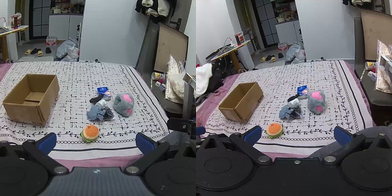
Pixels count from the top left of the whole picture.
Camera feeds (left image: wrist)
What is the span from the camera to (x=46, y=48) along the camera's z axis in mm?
2327

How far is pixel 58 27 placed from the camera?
239.8 cm

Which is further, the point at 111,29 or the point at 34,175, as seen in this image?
the point at 111,29

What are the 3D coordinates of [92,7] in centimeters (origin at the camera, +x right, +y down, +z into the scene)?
(-6.9, -119.1, 130.2)

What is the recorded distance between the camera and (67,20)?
233.4 centimetres

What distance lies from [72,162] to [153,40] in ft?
3.175

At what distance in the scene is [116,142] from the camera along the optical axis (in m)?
0.404

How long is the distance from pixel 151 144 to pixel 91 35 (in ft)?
5.703

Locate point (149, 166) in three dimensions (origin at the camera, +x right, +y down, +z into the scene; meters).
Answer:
(0.031, 0.041, 0.061)

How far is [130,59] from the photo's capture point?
1851 mm

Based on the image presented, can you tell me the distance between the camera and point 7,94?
0.495 meters

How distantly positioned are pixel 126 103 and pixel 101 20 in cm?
143.8

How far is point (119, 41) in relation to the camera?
1652 millimetres

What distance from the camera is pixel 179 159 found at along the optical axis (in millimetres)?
58

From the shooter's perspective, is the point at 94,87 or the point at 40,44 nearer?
the point at 94,87

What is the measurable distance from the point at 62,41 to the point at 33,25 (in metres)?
1.142

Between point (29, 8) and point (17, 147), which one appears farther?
point (29, 8)

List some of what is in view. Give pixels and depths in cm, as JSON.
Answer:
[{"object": "blue tissue pack", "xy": [104, 92], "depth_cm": 58.2}, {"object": "round table", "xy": [2, 34], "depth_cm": 66.3}, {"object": "plush hamburger", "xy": [90, 133], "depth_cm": 37.4}, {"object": "grey-blue cloth", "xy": [95, 113], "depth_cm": 45.0}]
